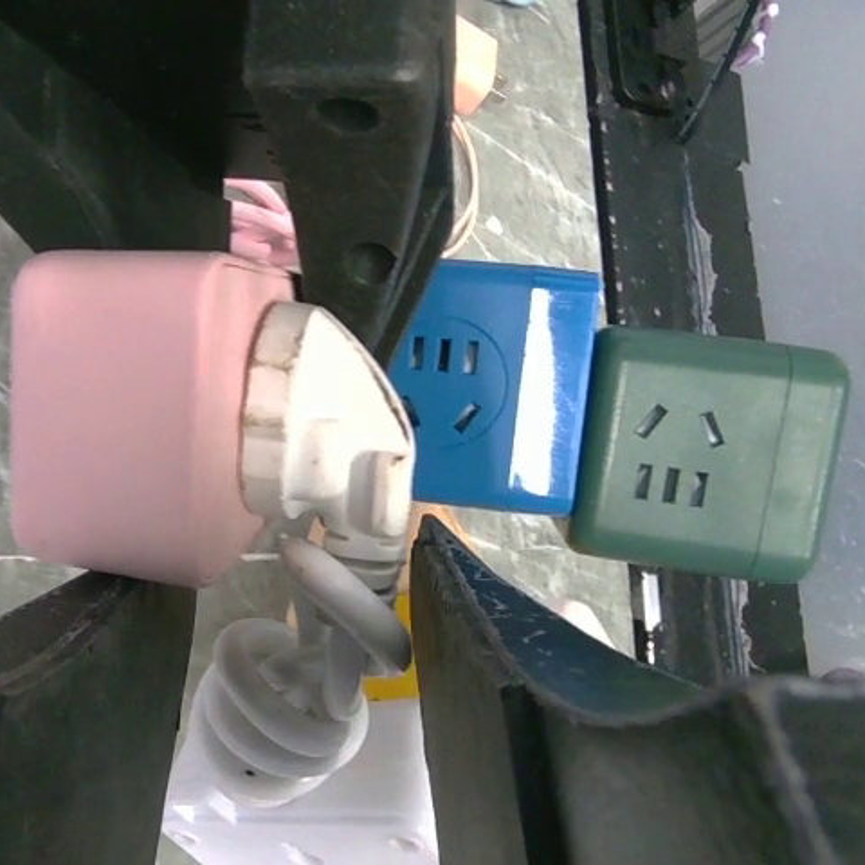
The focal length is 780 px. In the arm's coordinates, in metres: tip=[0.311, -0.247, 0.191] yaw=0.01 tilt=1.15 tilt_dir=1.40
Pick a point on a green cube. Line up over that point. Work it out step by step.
Green cube: at (712, 427)
Where the gripper would land: (153, 571)
Offset right in the picture ≈ 0.096 m
Offset up in the picture ≈ 0.027 m
Picture right, in the arm's axes = (cos(yaw), sin(yaw)) = (cos(0.01), sin(0.01)) = (1.000, 0.010)
Picture up, in the arm's axes = (-sin(yaw), cos(yaw)) = (-0.010, 1.000)
Move = offset right · picture right + offset up · picture up = 0.096 · (1.000, 0.010) + 0.027 · (-0.010, 1.000) = (0.096, 0.028) m
Target = tip + move = (0.311, -0.247) + (0.096, 0.028) = (0.407, -0.219) m
Distance to move = √(0.096² + 0.028²) = 0.100 m
Already lined up (within 0.02 m)? 0.100 ≥ 0.02, so no
